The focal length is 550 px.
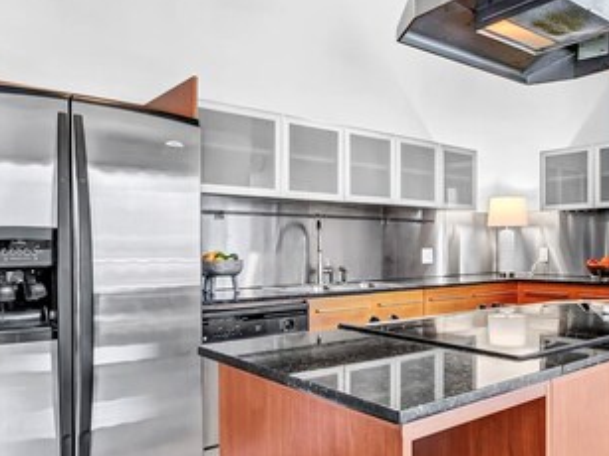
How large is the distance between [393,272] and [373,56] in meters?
1.75

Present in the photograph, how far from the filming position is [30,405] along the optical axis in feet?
7.43

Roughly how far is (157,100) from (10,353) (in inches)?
59.5

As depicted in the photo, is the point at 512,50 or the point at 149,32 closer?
the point at 512,50

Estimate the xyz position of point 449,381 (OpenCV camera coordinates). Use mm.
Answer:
(272, 286, 981)

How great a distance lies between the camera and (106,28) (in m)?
3.27

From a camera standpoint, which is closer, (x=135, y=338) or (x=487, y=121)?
(x=135, y=338)

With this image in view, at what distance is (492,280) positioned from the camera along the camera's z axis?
429cm

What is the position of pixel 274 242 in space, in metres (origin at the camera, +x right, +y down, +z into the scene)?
(-0.18, 0.11, 3.83)

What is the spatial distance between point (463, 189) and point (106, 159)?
3054 millimetres

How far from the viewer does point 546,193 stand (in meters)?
4.66

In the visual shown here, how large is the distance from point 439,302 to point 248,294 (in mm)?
1374

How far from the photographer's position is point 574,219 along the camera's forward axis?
464 cm

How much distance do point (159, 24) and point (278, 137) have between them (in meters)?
0.94

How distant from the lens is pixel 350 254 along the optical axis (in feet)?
13.8

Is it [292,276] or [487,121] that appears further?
[487,121]

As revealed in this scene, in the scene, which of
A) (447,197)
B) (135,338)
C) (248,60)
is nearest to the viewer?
(135,338)

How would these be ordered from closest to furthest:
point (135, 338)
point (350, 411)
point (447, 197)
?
point (350, 411) < point (135, 338) < point (447, 197)

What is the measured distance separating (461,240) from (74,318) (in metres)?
3.47

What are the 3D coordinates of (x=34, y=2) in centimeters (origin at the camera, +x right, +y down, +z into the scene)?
(-134, -114, 307)

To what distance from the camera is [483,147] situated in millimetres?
5119

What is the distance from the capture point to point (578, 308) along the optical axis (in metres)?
1.91

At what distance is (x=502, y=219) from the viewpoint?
477cm
